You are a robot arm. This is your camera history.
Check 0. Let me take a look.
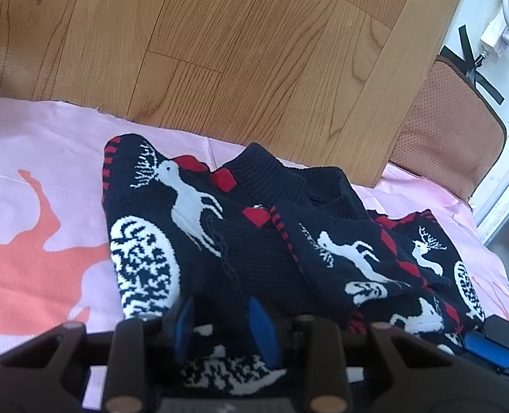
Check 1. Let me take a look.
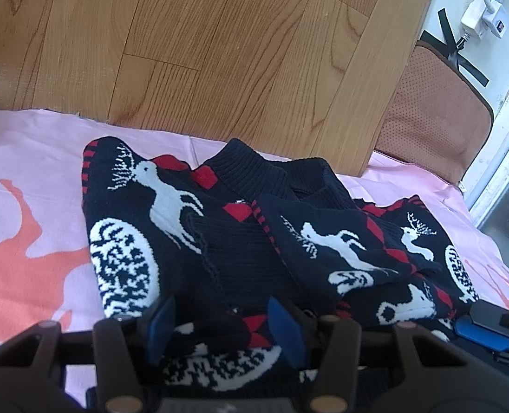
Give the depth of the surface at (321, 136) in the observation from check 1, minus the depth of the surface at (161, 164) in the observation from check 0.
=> 25.7 centimetres
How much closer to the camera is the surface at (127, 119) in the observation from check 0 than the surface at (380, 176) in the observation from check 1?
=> 16.4 centimetres
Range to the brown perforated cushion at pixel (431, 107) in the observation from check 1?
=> 52.4 centimetres
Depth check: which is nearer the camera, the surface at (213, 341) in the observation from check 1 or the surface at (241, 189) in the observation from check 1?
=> The surface at (213, 341) in the observation from check 1
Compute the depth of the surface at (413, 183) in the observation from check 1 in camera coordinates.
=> 56.9 centimetres
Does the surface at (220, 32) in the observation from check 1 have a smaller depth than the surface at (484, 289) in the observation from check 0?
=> Yes
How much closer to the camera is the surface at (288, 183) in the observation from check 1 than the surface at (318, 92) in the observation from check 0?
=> 8.5 centimetres
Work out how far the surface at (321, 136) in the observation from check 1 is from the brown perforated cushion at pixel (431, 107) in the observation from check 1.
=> 22.0 centimetres
